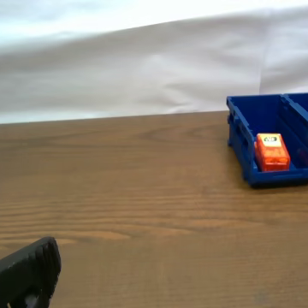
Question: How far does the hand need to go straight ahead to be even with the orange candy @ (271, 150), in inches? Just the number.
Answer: 11.3

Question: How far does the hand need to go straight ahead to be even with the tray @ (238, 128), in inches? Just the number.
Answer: 13.1

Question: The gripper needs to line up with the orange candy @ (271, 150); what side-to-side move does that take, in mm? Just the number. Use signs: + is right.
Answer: 98

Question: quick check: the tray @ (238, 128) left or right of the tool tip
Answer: right

